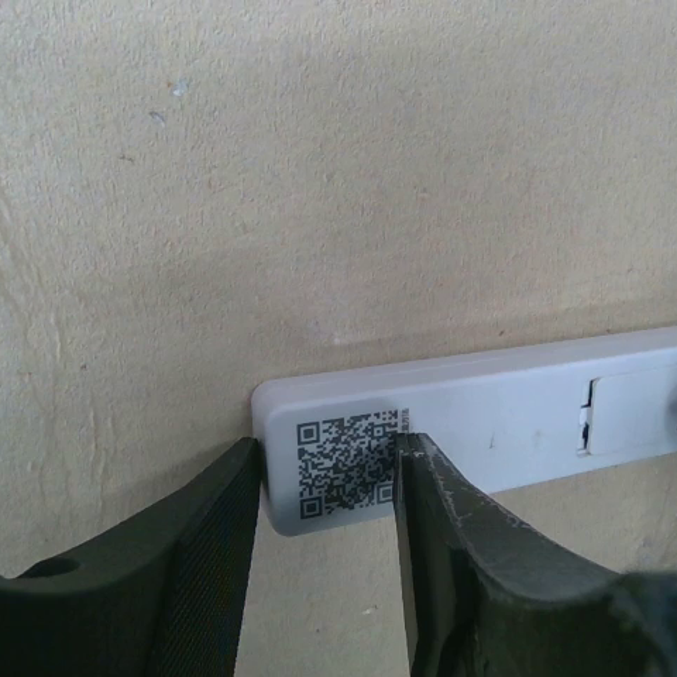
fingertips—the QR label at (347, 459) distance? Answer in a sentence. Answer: The QR label at (347, 459) sits 0.2 inches from the gripper's fingertips.
